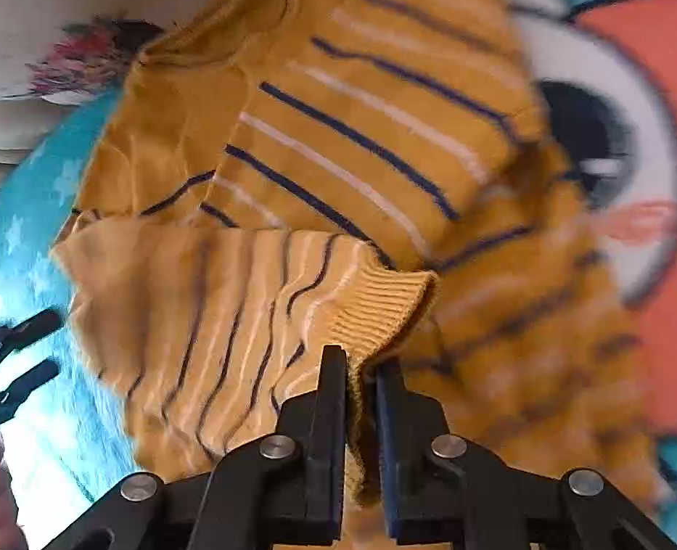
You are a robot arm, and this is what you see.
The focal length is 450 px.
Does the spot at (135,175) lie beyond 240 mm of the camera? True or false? True.
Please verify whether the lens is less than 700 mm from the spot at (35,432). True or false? True.
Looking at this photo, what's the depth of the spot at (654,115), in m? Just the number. 0.197
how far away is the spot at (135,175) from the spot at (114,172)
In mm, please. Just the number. 39
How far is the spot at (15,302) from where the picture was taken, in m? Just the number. 0.500
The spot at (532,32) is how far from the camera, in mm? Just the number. 230
